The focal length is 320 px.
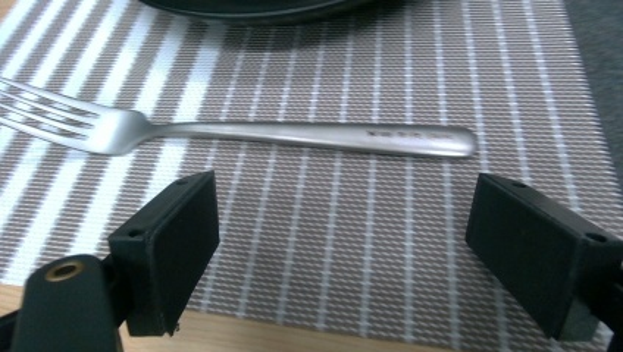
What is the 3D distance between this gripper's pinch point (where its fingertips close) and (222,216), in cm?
4.2

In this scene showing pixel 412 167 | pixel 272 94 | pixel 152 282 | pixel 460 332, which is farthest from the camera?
pixel 272 94

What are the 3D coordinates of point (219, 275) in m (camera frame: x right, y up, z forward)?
(-0.031, -0.034, 0.107)

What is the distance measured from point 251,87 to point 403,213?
0.085m

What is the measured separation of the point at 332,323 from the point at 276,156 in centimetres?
6.3

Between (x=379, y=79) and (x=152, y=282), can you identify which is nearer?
(x=152, y=282)

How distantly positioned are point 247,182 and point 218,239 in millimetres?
24

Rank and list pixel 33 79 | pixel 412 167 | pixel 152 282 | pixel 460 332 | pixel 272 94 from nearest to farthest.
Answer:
pixel 152 282
pixel 460 332
pixel 412 167
pixel 272 94
pixel 33 79

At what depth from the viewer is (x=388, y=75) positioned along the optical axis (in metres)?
0.134

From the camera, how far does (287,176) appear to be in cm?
12.0

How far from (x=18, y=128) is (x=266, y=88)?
0.113 meters

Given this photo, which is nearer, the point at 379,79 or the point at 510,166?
the point at 510,166

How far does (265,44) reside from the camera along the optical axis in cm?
15.3

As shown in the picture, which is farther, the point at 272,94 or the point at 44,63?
the point at 44,63

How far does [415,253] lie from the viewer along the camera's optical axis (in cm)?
10.2

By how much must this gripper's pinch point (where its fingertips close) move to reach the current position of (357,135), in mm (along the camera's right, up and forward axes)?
(9, 21, 6)

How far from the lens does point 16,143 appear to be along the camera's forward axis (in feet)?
0.486

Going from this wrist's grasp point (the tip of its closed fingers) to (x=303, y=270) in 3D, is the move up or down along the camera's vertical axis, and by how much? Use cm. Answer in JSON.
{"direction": "down", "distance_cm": 2.4}

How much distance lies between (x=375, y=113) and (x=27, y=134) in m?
0.160

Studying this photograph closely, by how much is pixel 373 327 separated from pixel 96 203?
115 mm

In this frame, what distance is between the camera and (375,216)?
0.357ft

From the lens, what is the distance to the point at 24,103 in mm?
153

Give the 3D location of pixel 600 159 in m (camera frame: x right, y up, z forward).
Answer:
(0.097, 0.006, 0.106)

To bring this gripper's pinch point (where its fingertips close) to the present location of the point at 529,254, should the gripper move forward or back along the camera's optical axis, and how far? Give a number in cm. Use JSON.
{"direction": "back", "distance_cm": 4.4}

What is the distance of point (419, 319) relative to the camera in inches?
3.68

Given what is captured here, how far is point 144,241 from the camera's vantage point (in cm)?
6.3

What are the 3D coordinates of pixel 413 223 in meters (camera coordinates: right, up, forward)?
(0.034, -0.016, 0.106)
